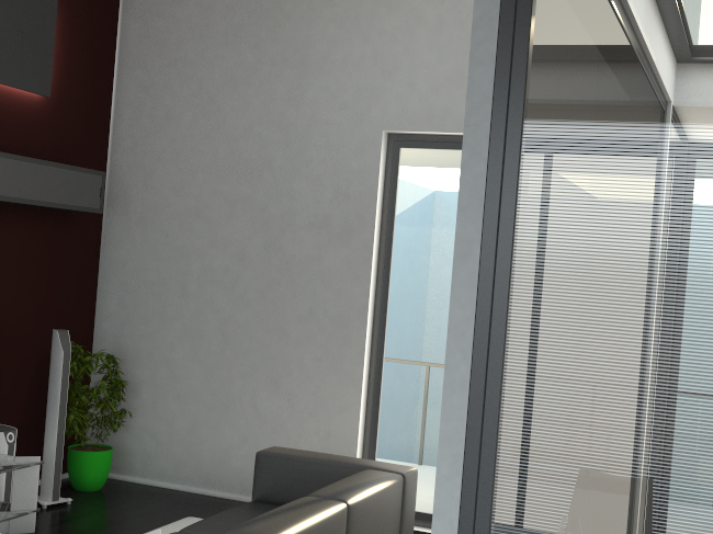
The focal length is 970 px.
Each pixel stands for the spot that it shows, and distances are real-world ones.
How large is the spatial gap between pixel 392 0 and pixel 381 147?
1.02m

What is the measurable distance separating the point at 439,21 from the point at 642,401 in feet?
17.4

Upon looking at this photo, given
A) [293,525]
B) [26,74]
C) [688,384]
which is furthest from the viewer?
[26,74]

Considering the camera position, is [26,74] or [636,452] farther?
[26,74]

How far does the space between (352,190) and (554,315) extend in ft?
17.0

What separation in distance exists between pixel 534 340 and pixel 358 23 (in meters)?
5.45

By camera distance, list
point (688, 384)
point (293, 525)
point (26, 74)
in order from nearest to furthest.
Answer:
point (688, 384), point (293, 525), point (26, 74)

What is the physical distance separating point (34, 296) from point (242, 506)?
2542 millimetres

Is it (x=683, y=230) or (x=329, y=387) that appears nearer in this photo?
(x=683, y=230)

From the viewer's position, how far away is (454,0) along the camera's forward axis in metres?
6.57

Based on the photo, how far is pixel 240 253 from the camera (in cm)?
715

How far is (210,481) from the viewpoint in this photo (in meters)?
7.19

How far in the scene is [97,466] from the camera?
276 inches

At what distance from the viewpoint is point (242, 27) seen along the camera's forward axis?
7194mm

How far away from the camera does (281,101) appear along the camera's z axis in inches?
278

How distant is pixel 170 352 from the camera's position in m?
7.35

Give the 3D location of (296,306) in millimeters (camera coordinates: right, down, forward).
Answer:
(-422, 281, 6959)

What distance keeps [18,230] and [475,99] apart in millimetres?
5629

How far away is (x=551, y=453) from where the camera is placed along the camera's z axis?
1.70m

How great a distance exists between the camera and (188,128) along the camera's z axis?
7347 mm

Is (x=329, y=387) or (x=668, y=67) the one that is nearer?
(x=668, y=67)

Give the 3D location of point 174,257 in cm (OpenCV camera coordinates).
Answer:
(-135, -7, 736)

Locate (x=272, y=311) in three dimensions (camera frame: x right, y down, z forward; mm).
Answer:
(-598, 323, 7033)
